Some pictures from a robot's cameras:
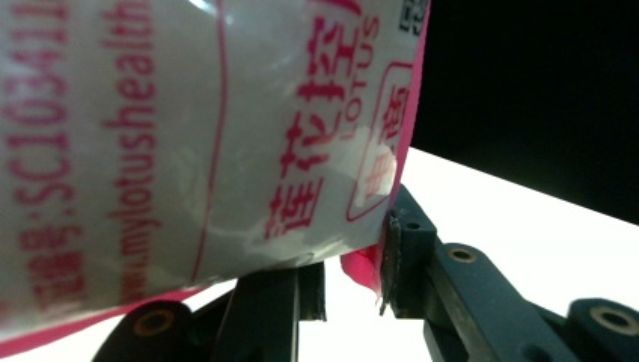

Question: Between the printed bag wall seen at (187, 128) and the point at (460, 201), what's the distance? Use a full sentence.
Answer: The segment joining the printed bag wall seen at (187, 128) and the point at (460, 201) has a length of 26 cm.

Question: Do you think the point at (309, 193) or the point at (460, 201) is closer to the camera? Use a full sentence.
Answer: Of the point at (460, 201) and the point at (309, 193), the one nearer the lens is the point at (309, 193).

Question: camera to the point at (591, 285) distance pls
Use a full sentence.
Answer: The picture puts the point at (591, 285) at a depth of 19 cm.

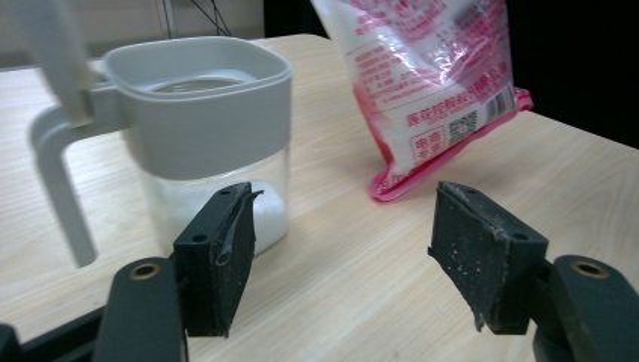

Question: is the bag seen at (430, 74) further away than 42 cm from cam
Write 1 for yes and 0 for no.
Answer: 0

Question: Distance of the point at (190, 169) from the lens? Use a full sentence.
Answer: The depth at the point at (190, 169) is 13 cm.

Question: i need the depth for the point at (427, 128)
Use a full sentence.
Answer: The point at (427, 128) lies at roughly 22 cm from the camera.

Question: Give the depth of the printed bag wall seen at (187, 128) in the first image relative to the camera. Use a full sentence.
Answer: The printed bag wall seen at (187, 128) in the first image has a depth from the camera of 4 cm.

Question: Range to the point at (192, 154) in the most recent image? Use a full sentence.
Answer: The point at (192, 154) in the most recent image has a depth from the camera of 13 cm.

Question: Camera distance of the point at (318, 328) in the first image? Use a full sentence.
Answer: Relative to the camera, the point at (318, 328) in the first image sits at a depth of 16 cm.

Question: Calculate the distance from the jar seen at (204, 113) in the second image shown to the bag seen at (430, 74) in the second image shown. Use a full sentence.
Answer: The distance from the jar seen at (204, 113) in the second image shown to the bag seen at (430, 74) in the second image shown is 16 cm.

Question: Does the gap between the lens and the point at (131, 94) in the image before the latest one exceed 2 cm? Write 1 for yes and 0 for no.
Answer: 1

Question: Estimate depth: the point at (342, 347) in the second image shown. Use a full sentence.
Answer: The point at (342, 347) in the second image shown sits 15 cm from the camera.

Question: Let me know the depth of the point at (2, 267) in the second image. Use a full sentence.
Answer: The point at (2, 267) in the second image lies at roughly 18 cm from the camera.

